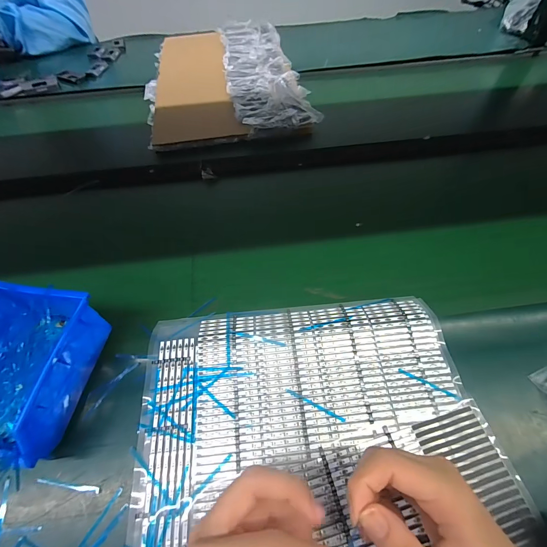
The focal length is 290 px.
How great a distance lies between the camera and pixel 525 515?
0.772 ft

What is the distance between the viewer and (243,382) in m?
0.294

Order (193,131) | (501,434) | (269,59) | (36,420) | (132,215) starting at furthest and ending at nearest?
(269,59) > (193,131) > (132,215) > (501,434) > (36,420)

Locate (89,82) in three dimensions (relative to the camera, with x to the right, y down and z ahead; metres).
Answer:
(-0.452, -0.471, 0.715)

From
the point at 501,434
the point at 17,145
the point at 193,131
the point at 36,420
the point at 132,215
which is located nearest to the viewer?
the point at 36,420

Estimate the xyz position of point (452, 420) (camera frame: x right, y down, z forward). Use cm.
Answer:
(16.7, 13.7, 27.1)

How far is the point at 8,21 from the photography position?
754 mm

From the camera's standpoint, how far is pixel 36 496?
0.830 feet

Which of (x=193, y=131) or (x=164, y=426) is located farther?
(x=193, y=131)

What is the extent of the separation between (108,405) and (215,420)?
10.9 centimetres

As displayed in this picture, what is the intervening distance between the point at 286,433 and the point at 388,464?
0.108 meters

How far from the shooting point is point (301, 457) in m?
0.259

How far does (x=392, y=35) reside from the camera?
0.808 m

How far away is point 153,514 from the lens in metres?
0.241

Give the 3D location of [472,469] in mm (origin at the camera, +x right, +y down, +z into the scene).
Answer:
(172, 170, 251)

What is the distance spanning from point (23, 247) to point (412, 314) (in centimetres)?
81.5

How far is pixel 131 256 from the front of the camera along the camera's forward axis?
17.59 inches

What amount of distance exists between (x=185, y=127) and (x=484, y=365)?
58.5 cm

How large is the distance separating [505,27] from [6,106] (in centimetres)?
126.7

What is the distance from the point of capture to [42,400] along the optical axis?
9.59 inches

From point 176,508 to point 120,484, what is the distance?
5.6 centimetres

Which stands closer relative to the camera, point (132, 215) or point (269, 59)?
point (132, 215)

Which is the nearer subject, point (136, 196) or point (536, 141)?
point (136, 196)
